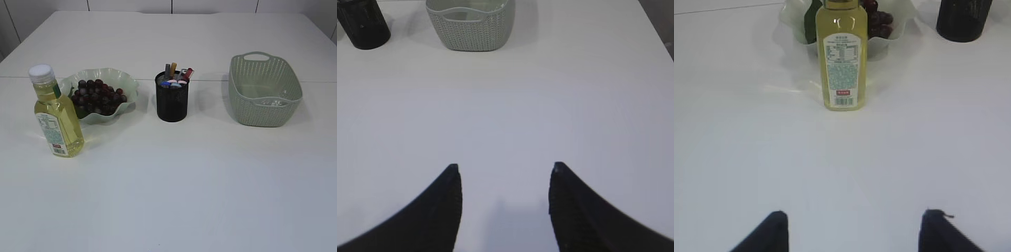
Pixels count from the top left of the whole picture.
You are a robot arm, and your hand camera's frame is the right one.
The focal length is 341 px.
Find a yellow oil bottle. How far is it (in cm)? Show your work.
Position in the image: (844, 58)
Opposite edges: (818, 49), (866, 49)
Span in the image = 866 - 818 = 48 px
True span ≈ 5.9 cm
Distance = focal length · true span / span in the image = 341 · 5.9 / 48 = 41.9 cm
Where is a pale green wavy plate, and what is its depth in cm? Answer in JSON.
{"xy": [792, 9], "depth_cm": 57.6}
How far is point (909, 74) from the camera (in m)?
0.54
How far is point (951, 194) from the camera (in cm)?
40.0
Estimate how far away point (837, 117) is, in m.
0.48
